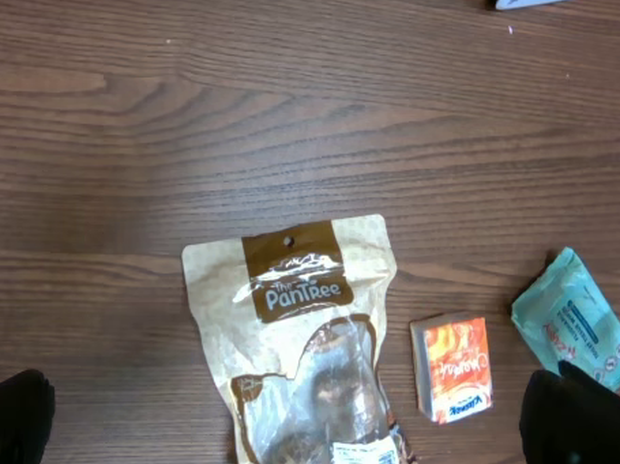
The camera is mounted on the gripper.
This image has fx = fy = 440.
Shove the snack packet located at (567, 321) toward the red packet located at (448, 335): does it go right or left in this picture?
left
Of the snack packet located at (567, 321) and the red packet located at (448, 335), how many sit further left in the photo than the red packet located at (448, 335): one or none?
none
